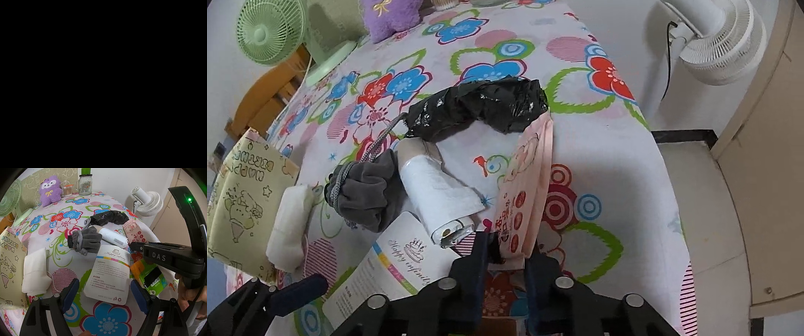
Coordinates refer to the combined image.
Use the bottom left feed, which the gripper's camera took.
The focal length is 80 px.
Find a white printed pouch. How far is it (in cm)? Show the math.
Pixel: (111, 272)
Opposite edges: (92, 269), (129, 278)
Size in the image = sqrt((129 - 92)^2 + (278 - 269)^2) = 38 px
Actual size: about 6.7 cm
Depth = focal length * actual size / size in the image = 80 * 6.7 / 38 = 14.1 cm
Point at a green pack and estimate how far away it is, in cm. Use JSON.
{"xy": [152, 276], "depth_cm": 12.0}
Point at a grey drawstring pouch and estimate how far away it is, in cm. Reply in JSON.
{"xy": [85, 241], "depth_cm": 12.8}
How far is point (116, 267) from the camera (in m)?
0.134
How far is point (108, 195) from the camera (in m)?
0.366
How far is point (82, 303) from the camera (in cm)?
10.8
